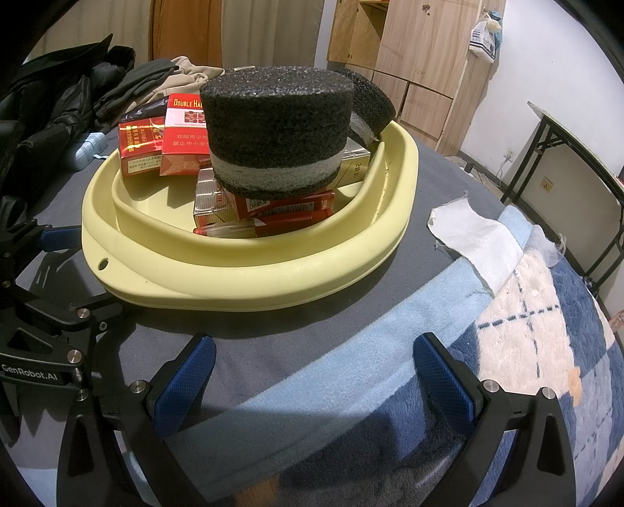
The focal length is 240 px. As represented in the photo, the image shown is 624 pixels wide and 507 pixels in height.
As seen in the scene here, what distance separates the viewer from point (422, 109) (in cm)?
124.5

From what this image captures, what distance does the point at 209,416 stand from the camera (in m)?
0.098

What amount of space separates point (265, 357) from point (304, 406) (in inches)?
1.35

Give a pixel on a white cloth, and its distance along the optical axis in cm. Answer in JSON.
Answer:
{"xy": [476, 238], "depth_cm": 17.8}

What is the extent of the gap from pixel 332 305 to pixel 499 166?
6.277 ft

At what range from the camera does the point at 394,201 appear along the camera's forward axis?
0.144 meters

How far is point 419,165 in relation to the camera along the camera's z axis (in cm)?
25.4

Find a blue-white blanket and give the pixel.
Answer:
[527,351]

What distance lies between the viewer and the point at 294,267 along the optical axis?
10.8 cm

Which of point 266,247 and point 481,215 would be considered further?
point 481,215

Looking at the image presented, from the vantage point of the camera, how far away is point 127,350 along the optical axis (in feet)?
0.361

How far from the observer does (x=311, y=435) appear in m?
0.096

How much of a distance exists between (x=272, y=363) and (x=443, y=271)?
0.133m

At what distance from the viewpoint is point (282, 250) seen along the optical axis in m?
0.125

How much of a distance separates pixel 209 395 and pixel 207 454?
0.110ft

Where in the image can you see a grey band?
(279,177)

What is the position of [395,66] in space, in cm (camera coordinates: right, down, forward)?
(57.6, -138.6, 118.6)

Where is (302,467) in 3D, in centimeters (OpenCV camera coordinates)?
(-0.5, 9.7, 8.6)

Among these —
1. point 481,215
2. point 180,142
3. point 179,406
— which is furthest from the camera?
point 481,215

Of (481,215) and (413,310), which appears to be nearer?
(413,310)
